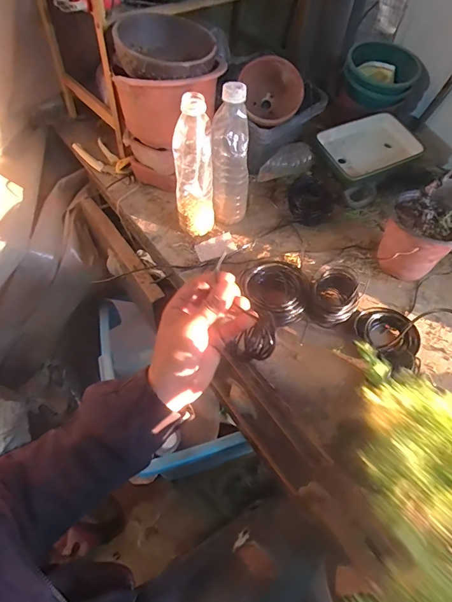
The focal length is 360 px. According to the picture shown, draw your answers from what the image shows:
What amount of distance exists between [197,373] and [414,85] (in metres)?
0.738

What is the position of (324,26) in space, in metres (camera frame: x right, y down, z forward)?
(0.233, -0.648, 0.860)

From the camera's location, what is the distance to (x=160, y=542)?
0.860 m

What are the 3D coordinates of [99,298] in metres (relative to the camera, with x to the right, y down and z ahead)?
(-0.278, -0.006, 0.803)

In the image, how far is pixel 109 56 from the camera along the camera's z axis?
1.861 feet

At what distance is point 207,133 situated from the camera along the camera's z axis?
507 mm

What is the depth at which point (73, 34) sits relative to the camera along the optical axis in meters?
0.652

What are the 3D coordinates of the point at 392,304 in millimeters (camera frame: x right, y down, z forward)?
(248, 5, 543)

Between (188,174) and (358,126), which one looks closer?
(188,174)

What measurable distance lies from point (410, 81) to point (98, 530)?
1.161 metres

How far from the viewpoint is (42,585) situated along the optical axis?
0.263m

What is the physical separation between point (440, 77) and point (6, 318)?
998 millimetres

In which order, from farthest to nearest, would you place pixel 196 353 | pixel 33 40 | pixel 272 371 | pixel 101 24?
pixel 33 40 > pixel 101 24 > pixel 272 371 > pixel 196 353

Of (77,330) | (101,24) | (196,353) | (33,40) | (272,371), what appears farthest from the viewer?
(77,330)

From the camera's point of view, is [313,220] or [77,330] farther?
[77,330]

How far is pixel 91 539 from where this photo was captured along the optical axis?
0.824m

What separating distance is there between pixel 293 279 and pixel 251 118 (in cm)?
27.4

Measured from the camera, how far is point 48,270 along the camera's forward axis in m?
0.678

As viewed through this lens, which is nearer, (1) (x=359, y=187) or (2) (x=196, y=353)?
(2) (x=196, y=353)

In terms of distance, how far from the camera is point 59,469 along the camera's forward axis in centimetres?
34.7

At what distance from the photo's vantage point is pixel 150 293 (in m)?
0.601

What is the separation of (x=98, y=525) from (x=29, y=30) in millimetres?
1003

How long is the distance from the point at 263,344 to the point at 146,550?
2.445ft
